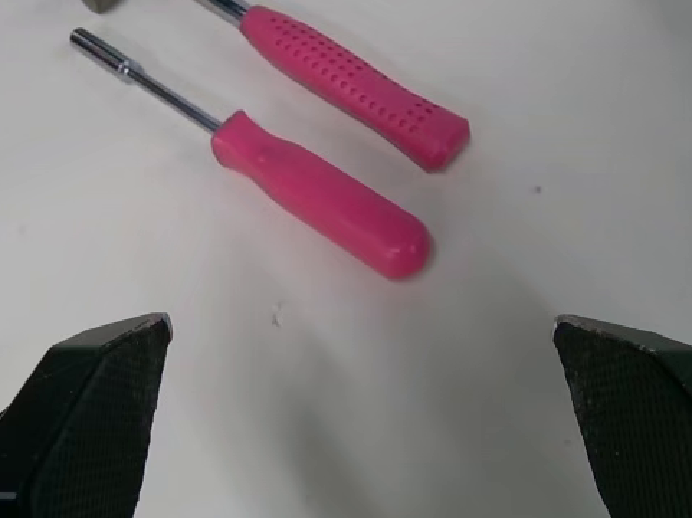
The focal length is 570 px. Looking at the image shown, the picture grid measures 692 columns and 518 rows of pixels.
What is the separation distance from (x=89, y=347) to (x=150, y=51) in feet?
0.653

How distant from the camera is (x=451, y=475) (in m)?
0.164

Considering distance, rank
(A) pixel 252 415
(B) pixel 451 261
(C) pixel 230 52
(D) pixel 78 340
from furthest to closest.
1. (C) pixel 230 52
2. (B) pixel 451 261
3. (A) pixel 252 415
4. (D) pixel 78 340

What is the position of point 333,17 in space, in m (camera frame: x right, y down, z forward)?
(-0.006, -0.102, 0.245)

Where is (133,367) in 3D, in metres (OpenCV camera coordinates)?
(-0.031, 0.016, 0.081)

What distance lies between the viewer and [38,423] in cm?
5.9

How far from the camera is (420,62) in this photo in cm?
23.4

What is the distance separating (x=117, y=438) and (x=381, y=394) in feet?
0.366

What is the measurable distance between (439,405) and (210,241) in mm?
95

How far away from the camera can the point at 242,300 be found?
0.618ft

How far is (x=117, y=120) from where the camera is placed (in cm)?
22.2

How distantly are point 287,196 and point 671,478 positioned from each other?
0.143 m

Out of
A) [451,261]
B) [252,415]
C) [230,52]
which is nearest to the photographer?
[252,415]

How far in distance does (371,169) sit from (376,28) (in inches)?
2.76

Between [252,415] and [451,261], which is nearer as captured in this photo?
[252,415]

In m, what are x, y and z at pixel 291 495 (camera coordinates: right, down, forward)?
(-0.016, 0.069, 0.162)

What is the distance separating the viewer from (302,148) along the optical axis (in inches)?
7.96

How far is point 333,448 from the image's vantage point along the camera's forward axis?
6.60 inches

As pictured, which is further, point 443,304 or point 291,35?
point 291,35

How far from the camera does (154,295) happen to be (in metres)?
0.189

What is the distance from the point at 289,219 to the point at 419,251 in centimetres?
4.8

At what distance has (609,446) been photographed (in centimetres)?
8.5

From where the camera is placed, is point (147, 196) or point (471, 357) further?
point (147, 196)
